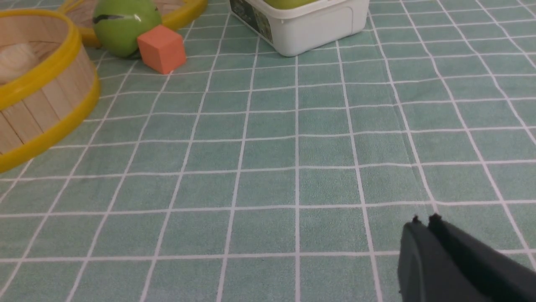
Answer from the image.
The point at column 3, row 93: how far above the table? 6 centimetres
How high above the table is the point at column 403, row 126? 0 centimetres
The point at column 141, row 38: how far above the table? 4 centimetres
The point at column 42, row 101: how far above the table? 4 centimetres
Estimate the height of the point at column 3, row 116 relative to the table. 5 centimetres
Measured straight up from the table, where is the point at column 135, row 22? 5 centimetres
